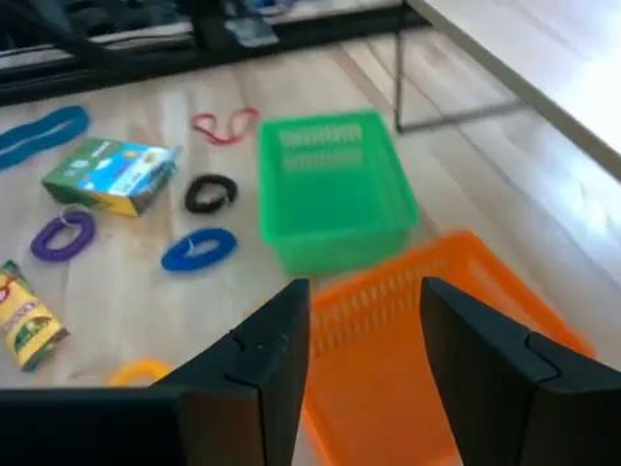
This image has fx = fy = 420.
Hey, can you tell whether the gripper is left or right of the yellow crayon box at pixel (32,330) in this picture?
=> Right.
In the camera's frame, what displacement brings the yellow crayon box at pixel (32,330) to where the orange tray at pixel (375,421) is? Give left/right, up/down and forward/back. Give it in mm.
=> Right: 231 mm, down: 48 mm, back: 29 mm.
